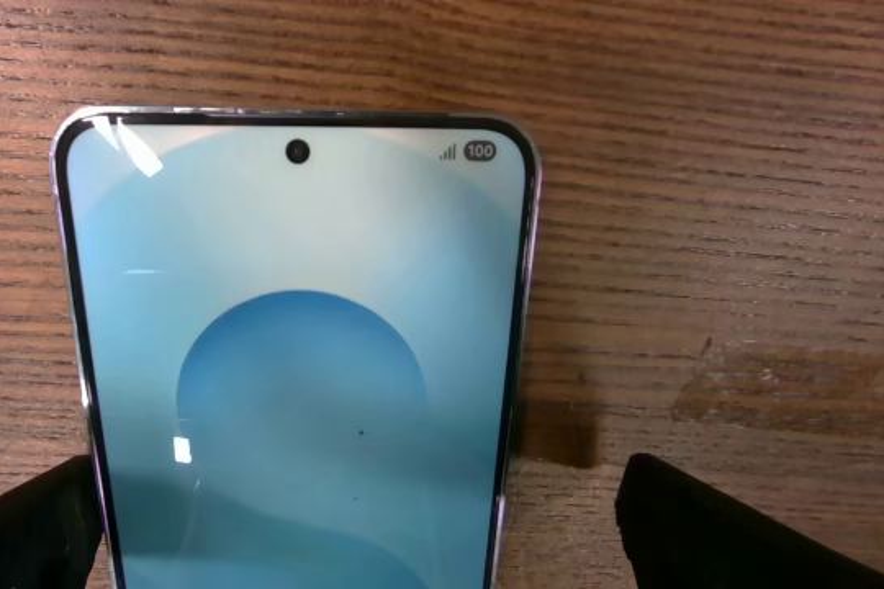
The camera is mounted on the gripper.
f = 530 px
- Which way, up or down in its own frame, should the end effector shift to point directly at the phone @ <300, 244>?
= up
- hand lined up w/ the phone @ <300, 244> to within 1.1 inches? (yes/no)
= no
